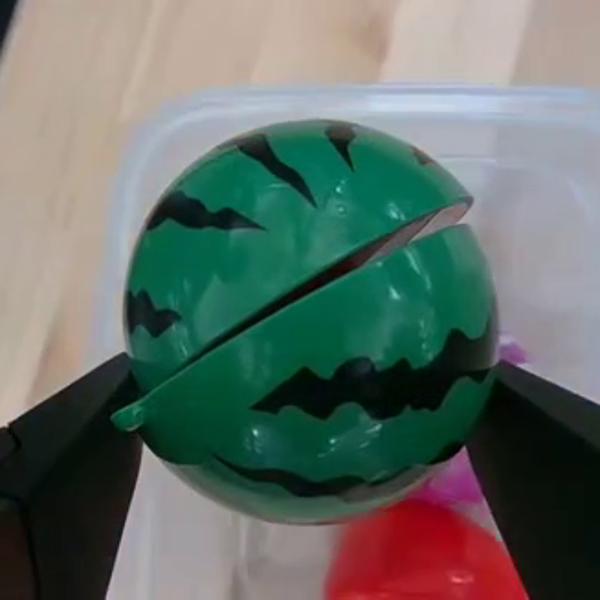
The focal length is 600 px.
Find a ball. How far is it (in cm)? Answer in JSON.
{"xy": [311, 303], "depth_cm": 7.7}
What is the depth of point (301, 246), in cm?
7.8
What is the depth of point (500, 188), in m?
0.204
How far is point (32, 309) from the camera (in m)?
0.235
